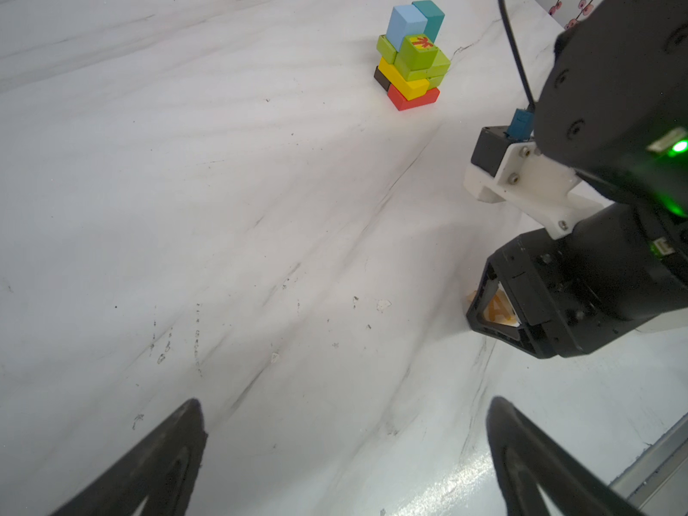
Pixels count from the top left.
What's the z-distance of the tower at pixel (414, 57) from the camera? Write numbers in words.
thirty-one centimetres
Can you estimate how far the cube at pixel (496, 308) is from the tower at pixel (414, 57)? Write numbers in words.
twenty-six centimetres
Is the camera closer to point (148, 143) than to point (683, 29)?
no
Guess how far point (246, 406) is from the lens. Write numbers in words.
twenty centimetres
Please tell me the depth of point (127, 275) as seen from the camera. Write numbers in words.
twenty-two centimetres
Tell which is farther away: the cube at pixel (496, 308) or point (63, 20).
point (63, 20)
